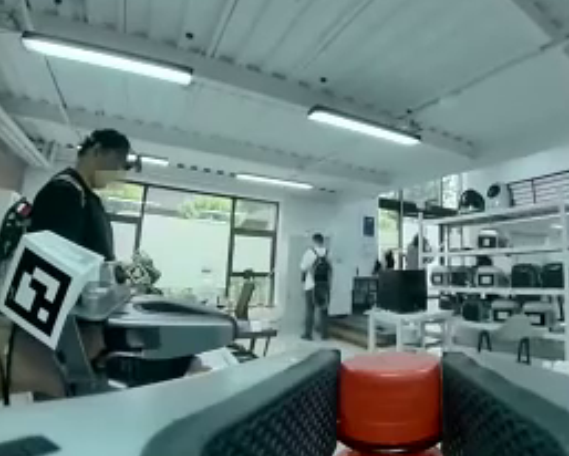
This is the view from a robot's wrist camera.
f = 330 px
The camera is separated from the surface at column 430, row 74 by 259.7 cm.
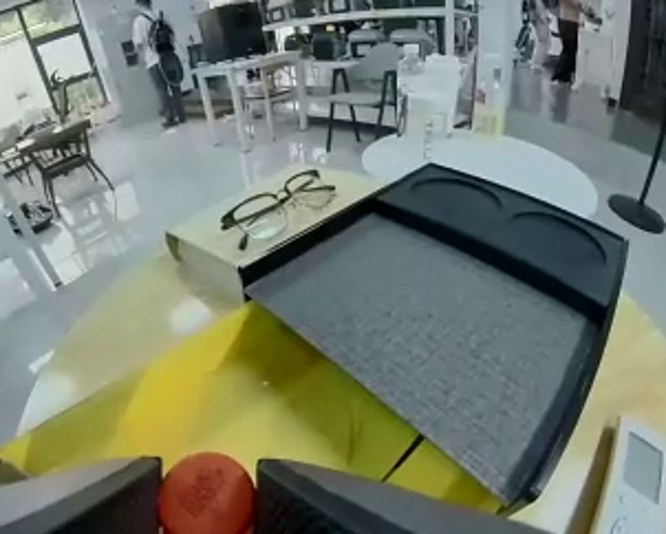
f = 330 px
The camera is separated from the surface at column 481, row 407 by 17.0 cm.
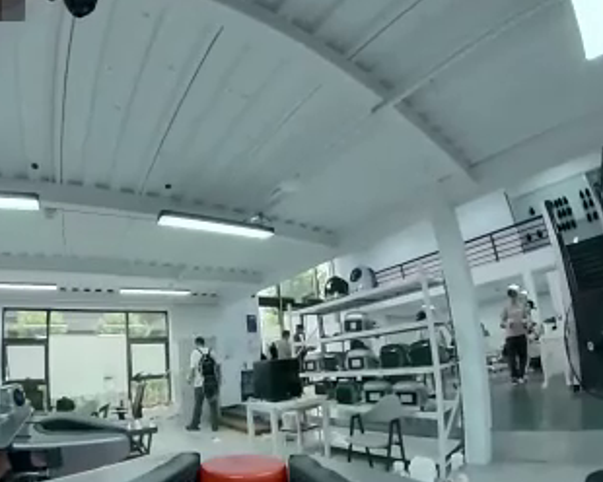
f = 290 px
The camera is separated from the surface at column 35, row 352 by 396.2 cm.
